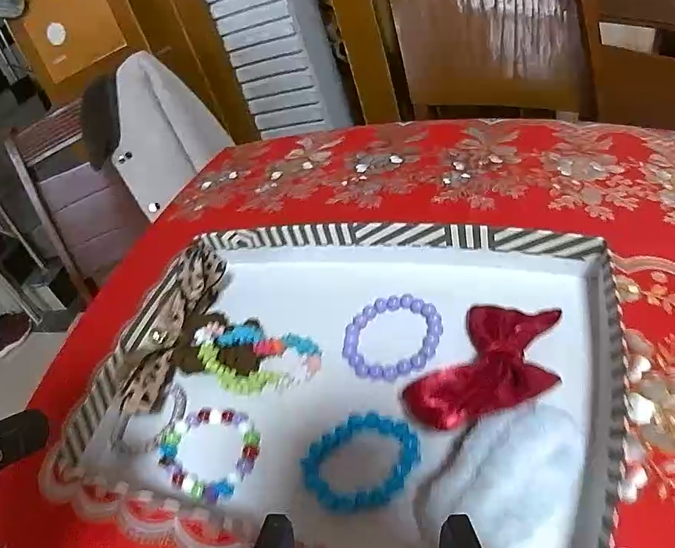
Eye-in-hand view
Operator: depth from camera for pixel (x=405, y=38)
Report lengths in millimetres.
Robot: About 889 mm.
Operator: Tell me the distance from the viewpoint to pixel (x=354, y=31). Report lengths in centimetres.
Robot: About 95 cm.
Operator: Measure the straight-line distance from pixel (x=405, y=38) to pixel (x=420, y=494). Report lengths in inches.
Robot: About 35 in.
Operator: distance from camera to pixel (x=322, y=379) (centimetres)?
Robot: About 30 cm.
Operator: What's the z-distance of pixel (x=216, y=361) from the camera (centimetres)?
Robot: About 31 cm.
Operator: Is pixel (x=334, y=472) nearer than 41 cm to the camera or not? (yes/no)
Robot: Yes.
